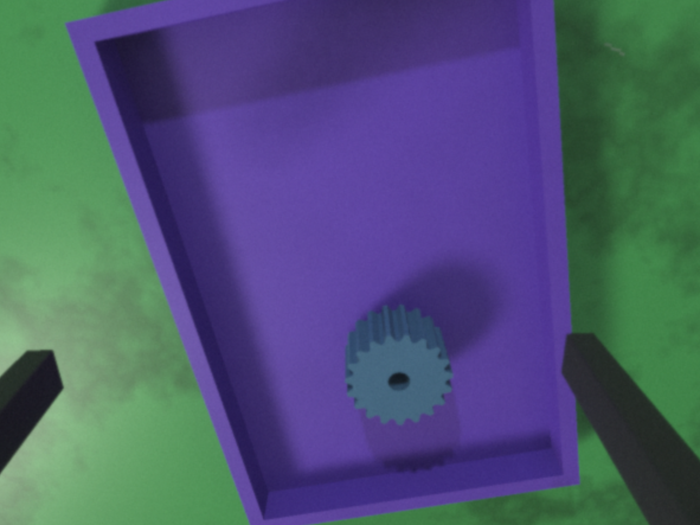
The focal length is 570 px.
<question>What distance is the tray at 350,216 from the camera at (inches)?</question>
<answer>6.0 inches</answer>
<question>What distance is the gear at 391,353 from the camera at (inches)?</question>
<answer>5.9 inches</answer>
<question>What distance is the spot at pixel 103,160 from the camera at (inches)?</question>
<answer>5.9 inches</answer>
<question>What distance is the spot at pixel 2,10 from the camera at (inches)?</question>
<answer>5.3 inches</answer>
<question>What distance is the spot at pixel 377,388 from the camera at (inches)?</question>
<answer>6.1 inches</answer>
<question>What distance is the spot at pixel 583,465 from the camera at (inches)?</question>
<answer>7.6 inches</answer>
